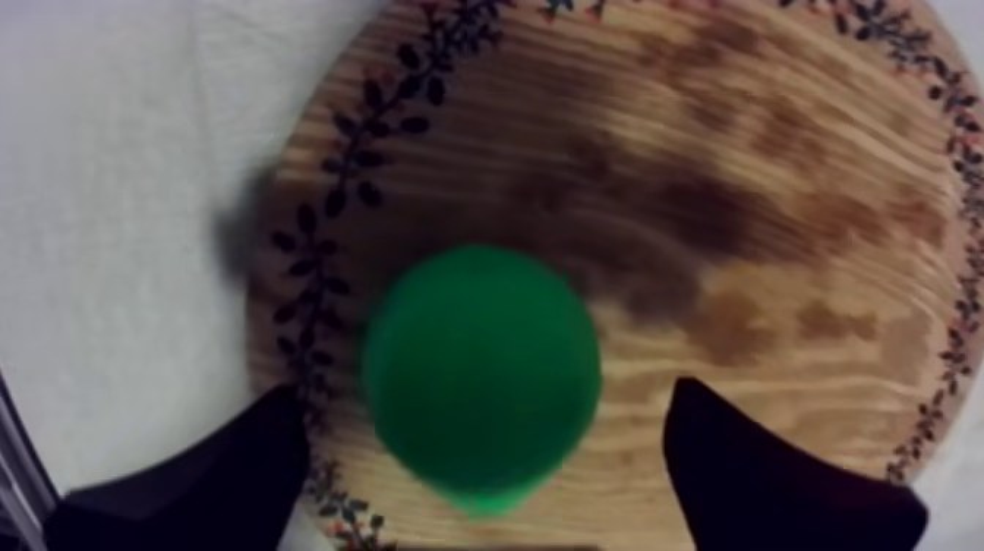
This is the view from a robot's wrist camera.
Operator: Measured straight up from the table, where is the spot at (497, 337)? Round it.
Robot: about 2 inches
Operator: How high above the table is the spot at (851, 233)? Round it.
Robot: about 0 inches
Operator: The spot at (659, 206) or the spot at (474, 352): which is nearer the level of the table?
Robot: the spot at (659, 206)
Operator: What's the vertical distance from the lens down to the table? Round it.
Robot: about 6 inches
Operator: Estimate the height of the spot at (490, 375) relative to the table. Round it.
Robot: about 2 inches
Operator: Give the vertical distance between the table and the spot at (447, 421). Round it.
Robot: about 2 inches
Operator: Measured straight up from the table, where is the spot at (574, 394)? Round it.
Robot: about 2 inches
